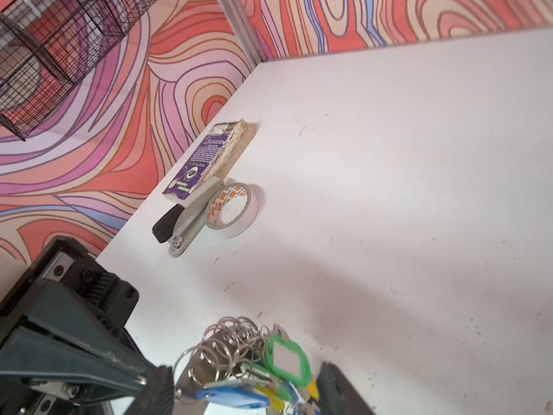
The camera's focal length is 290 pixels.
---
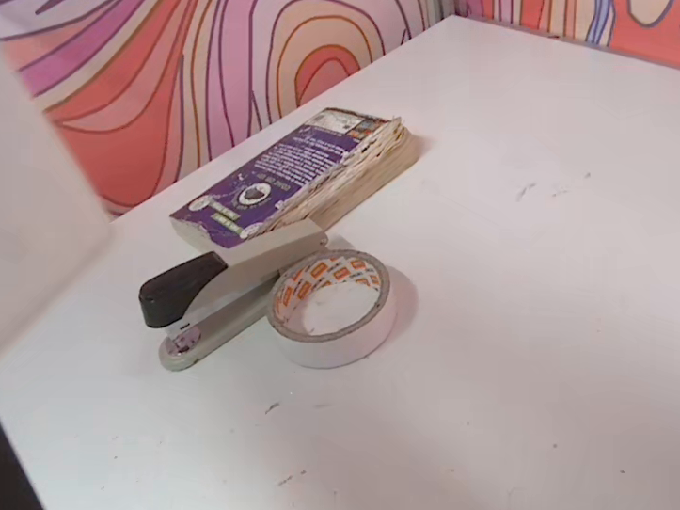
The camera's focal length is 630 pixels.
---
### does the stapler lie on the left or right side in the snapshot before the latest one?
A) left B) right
A

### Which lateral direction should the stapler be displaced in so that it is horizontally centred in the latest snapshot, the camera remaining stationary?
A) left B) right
B

